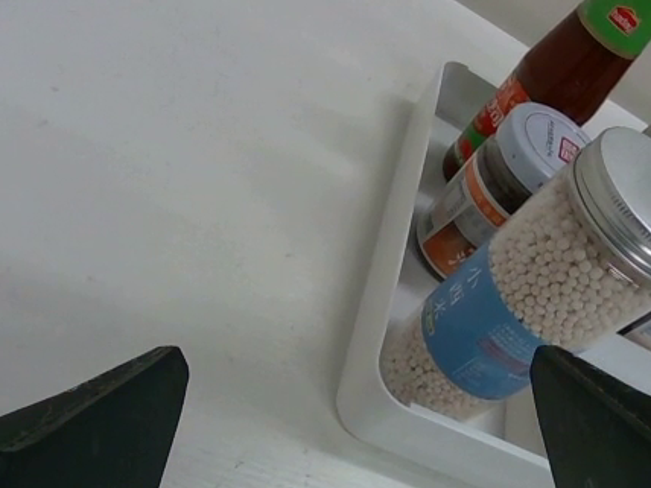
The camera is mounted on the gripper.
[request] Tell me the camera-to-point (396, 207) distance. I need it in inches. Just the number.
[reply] 13
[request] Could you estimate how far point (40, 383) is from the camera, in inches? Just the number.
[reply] 9
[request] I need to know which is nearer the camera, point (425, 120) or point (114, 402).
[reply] point (114, 402)
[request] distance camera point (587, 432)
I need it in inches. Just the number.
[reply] 4
